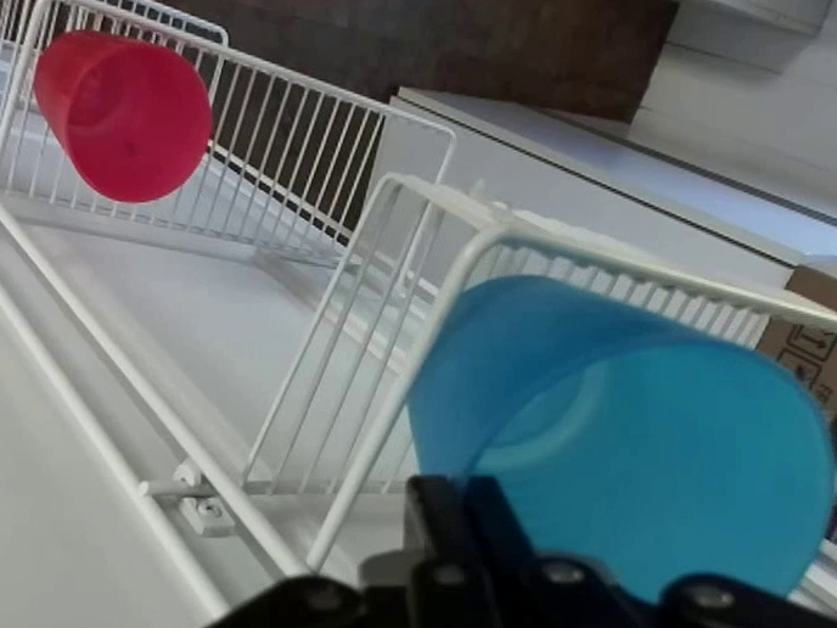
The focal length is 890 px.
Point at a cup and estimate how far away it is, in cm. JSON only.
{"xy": [667, 452], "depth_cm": 19.7}
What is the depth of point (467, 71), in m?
1.62
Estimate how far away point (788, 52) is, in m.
1.67
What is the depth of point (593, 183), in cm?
121.5
